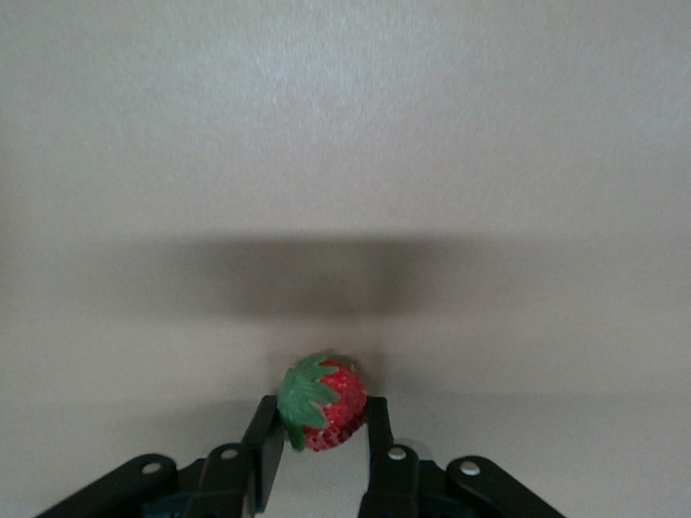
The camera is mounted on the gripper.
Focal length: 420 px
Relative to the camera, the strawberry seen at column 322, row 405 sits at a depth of 14.1 cm.
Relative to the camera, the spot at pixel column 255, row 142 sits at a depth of 14.1 cm.
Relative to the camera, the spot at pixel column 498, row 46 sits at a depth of 13.7 cm.
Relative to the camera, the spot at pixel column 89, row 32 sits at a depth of 13.2 cm.
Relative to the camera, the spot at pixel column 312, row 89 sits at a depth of 13.8 cm.
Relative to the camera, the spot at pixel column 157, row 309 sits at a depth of 15.2 cm.
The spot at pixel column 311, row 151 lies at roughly 14.2 cm from the camera.
